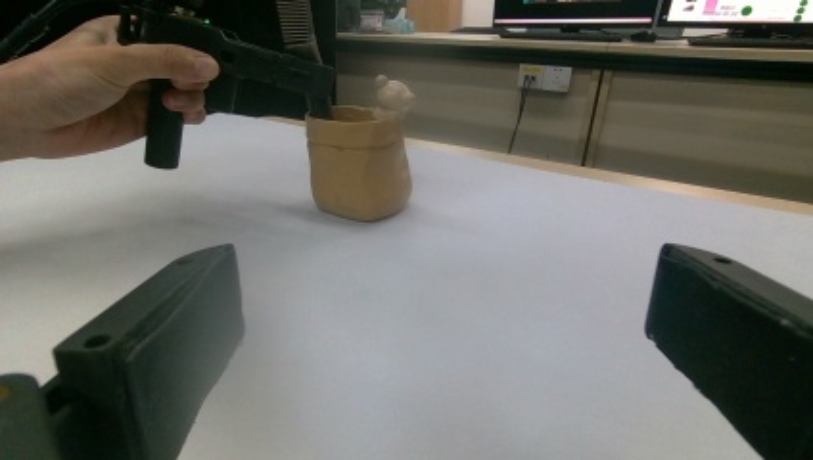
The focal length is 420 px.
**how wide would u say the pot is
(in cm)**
7.6

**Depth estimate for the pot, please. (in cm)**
30.9

